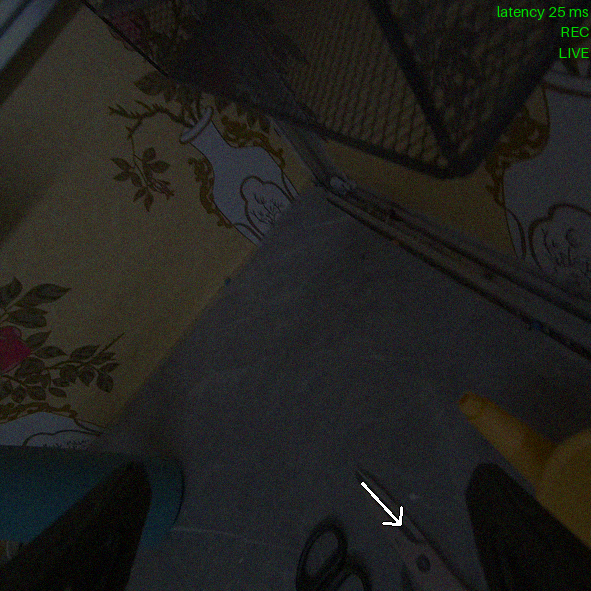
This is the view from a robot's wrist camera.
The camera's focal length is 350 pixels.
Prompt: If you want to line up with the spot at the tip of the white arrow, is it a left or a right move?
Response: right

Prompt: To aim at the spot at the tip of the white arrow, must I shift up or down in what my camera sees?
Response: down

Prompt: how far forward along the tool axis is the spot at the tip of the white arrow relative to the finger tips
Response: 0.129 m

